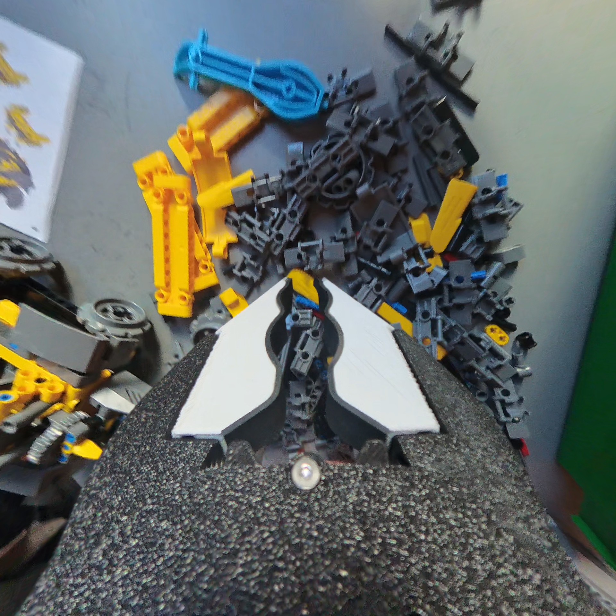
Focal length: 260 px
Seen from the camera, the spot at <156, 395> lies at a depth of 7 centimeters.
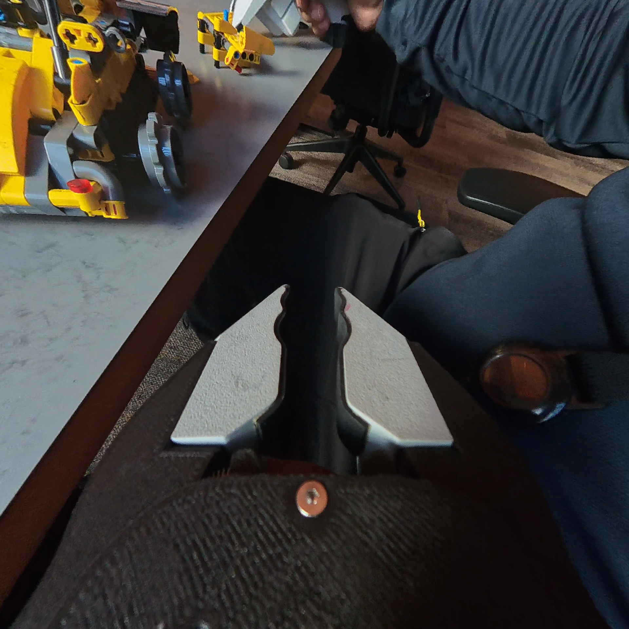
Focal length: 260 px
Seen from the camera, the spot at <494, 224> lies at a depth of 142 centimeters.
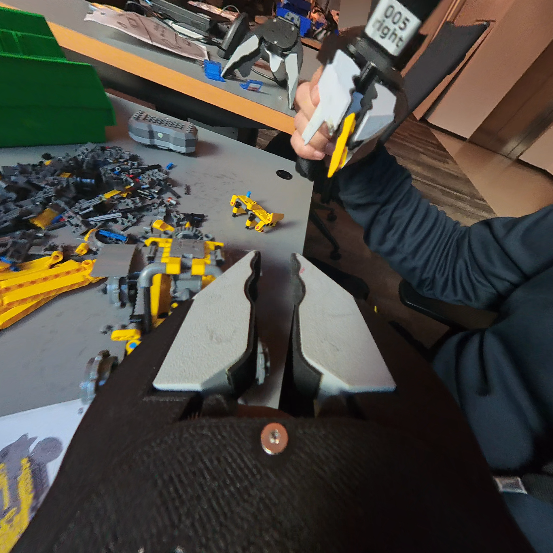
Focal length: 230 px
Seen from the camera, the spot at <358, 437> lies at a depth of 5 centimeters.
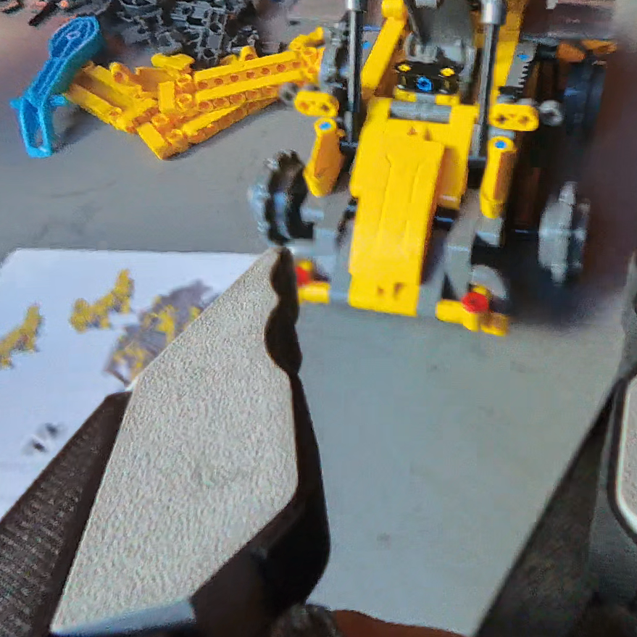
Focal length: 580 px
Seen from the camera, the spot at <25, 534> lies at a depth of 8 centimeters.
